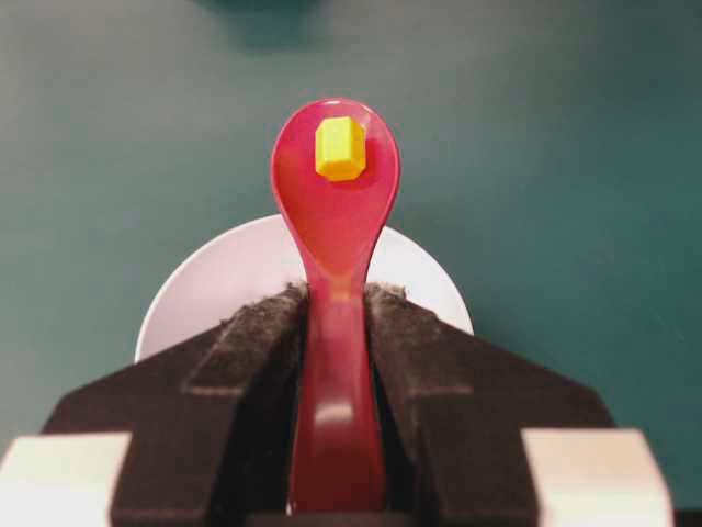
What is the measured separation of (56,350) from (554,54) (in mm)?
406

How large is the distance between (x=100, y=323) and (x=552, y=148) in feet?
1.022

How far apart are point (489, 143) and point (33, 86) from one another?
0.336 meters

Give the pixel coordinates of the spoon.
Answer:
(335, 225)

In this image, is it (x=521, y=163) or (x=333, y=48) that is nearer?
(x=521, y=163)

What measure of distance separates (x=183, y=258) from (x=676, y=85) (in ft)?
1.217

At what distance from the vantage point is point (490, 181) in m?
0.467

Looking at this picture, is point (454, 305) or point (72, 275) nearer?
point (454, 305)

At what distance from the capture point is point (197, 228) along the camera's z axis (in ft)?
1.473

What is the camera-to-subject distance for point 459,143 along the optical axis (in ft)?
1.598

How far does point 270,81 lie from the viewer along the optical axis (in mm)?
527

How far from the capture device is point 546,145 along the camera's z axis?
0.485 meters

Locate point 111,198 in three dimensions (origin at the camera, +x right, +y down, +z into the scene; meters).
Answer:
(-0.153, -0.049, 0.465)

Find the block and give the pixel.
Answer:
(341,148)

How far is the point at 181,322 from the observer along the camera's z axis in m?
0.350

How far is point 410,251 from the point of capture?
35.6cm

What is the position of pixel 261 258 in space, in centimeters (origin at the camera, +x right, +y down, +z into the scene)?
(-4.5, -0.8, 37.9)

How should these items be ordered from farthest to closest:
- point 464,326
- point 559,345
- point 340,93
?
point 340,93
point 559,345
point 464,326

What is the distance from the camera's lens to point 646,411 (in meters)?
0.374

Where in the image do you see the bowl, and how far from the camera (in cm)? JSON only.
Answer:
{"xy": [221, 298], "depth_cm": 37.3}
